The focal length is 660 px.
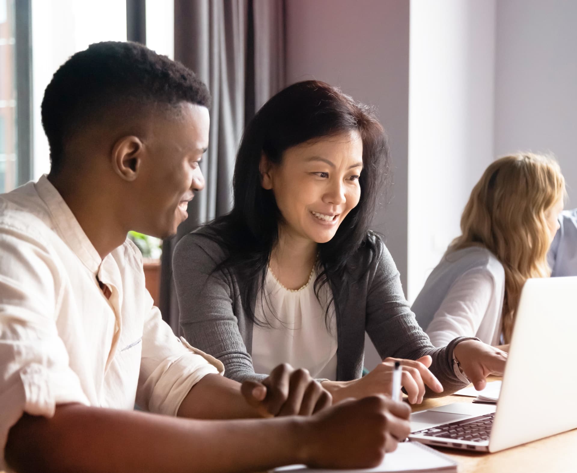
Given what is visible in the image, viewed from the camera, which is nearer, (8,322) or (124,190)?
(8,322)

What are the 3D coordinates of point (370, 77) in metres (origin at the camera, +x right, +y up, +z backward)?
(0.38, 0.74, -3.07)

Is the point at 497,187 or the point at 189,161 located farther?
the point at 497,187

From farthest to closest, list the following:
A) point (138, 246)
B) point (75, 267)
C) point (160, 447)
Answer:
1. point (138, 246)
2. point (75, 267)
3. point (160, 447)

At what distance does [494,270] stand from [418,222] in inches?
40.8

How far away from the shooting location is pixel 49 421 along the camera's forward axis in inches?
26.7

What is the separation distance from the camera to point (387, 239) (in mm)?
3068

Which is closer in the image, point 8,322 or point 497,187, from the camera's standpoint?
point 8,322

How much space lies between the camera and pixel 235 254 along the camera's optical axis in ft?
5.23

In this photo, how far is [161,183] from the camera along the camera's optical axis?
93cm

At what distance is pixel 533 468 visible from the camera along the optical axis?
85 centimetres

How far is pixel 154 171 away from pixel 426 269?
2.42 m

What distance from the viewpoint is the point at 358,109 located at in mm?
1616

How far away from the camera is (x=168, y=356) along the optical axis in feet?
3.74

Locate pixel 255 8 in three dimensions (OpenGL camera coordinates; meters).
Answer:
(-0.15, 1.07, -3.09)

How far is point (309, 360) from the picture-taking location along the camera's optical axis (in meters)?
1.66

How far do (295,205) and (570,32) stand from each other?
2530mm

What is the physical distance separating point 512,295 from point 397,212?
3.18ft

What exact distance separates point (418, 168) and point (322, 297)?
1541 millimetres

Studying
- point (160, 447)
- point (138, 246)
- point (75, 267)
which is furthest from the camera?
point (138, 246)

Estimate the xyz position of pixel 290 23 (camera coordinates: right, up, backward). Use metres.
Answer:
(0.01, 1.07, -3.34)

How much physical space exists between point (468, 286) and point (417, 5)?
1533 millimetres

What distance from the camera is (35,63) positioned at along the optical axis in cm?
281
